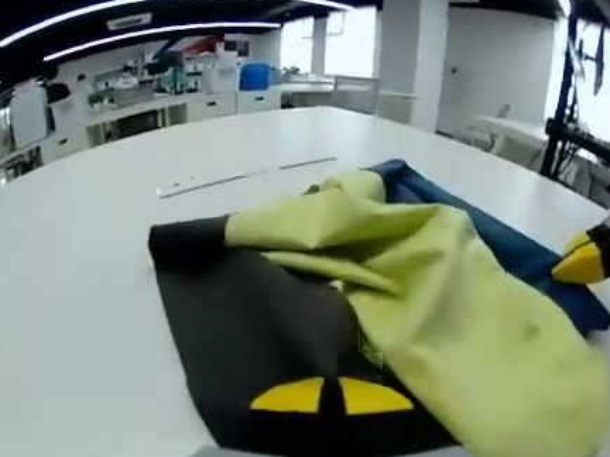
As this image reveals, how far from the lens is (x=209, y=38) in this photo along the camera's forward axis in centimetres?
543.0

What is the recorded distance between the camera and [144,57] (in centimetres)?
488.5

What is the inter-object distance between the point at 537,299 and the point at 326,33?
698.6cm

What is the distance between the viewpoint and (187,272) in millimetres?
216

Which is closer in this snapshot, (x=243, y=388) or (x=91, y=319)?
(x=243, y=388)

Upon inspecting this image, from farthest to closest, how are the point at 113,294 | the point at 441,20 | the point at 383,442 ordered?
the point at 441,20 → the point at 113,294 → the point at 383,442

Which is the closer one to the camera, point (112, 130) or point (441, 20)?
point (112, 130)

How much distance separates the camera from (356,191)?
25.2 centimetres

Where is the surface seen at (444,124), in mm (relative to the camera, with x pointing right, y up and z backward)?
(2438, 1916, -4696)

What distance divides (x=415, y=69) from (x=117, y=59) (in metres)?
5.76

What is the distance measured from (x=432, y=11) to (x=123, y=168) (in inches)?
190.01

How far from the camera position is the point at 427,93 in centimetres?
396.4

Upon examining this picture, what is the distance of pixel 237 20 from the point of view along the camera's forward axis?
18.369ft

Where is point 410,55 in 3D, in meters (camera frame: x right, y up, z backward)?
(1.489, 2.614, -3.689)

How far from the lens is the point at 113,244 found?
266 millimetres

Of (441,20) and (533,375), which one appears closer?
(533,375)

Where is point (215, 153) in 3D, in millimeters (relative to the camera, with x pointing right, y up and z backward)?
(-172, 146, -542)

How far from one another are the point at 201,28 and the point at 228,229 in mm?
7213

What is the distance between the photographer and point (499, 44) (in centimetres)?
335.3

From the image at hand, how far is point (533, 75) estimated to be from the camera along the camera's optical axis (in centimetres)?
309.9

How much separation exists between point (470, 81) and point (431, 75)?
2.872 feet

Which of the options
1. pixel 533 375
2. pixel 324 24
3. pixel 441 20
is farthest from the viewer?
pixel 324 24

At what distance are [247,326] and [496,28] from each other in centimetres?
553.9
